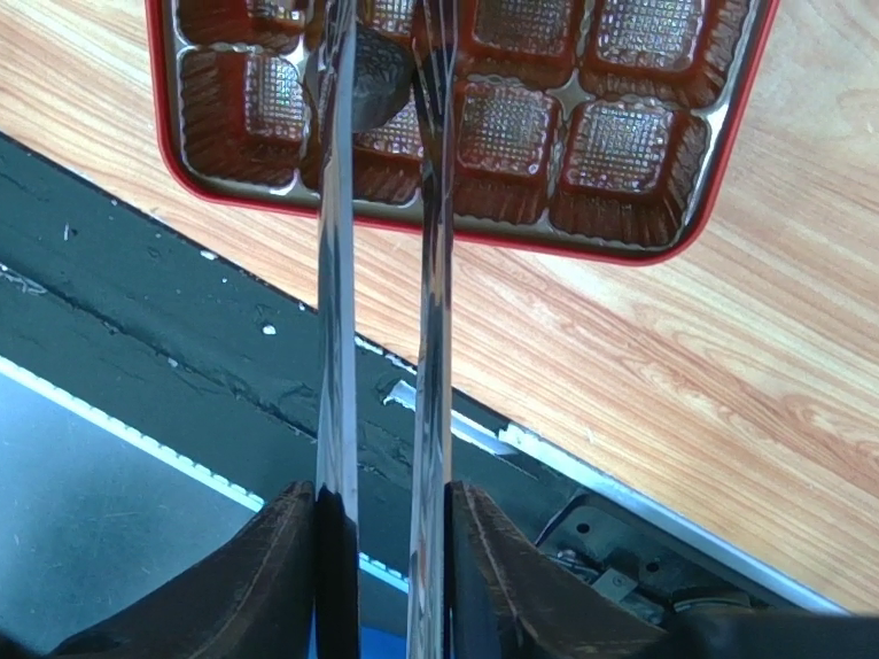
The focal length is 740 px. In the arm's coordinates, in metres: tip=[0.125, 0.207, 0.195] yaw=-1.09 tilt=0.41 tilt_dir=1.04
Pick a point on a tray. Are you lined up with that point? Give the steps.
Tray: pixel (600, 82)
Spot straight below the gripper: (481, 229)
Offset right in the image ≈ 0.039 m
Offset up in the image ≈ 0.061 m
Image right, in the arm's axes = (cos(yaw), sin(yaw)) = (cos(-1.09), sin(-1.09)) = (0.462, -0.887)
Image up, in the arm's axes = (-sin(yaw), cos(yaw)) = (0.887, 0.462)
Move = offset right × image right + offset up × image up = 0.039 × (0.462, -0.887) + 0.061 × (0.887, 0.462) = (0.072, -0.006) m
Target = tip + move = (0.125, 0.207) + (0.072, -0.006) = (0.197, 0.201) m
Length of the move = √(0.072² + (-0.006)²) = 0.072 m
Lined up (within 0.02 m)? 0.072 ≥ 0.02, so no
